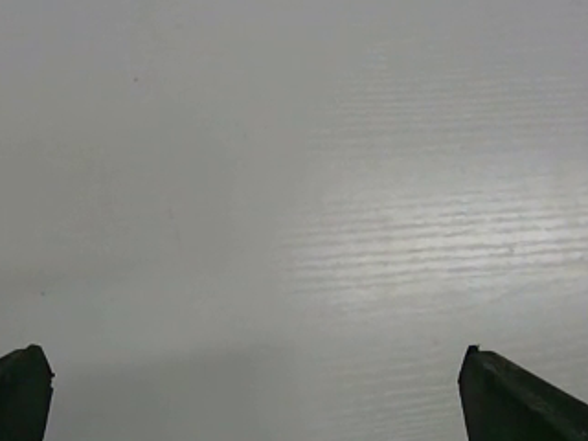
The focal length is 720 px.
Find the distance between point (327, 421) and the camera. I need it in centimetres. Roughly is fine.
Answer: 29 cm.
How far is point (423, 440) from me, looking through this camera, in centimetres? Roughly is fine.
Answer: 29 cm.
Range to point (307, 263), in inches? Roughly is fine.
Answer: 12 in.
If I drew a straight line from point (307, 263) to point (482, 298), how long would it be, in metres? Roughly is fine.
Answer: 0.07 m.
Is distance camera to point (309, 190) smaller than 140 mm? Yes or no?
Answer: No.
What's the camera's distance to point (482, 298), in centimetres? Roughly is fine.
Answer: 30 cm.
